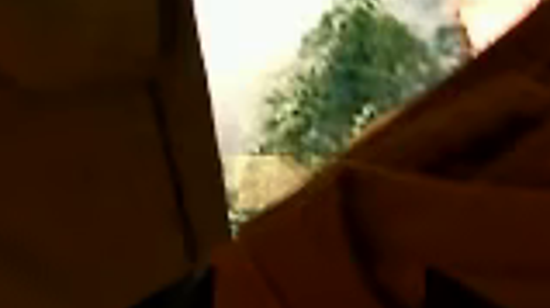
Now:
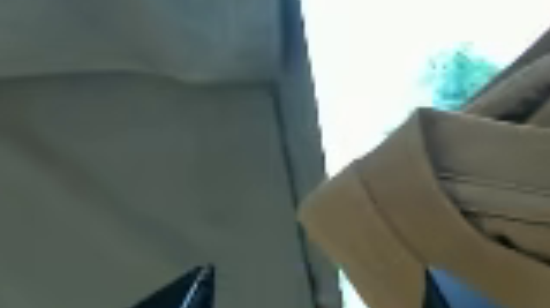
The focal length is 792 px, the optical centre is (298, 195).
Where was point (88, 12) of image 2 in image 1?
out of view
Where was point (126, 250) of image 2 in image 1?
out of view
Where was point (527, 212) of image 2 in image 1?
out of view
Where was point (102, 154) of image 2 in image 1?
out of view
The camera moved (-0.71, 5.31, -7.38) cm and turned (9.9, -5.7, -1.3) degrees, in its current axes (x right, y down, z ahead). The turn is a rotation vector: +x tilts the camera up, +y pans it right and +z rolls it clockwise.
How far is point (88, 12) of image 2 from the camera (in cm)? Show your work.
In image 1: out of view, so can't triangulate
Estimated depth ≈ 33.2 cm
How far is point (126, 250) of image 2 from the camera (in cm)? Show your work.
In image 1: out of view, so can't triangulate
Estimated depth ≈ 36.3 cm
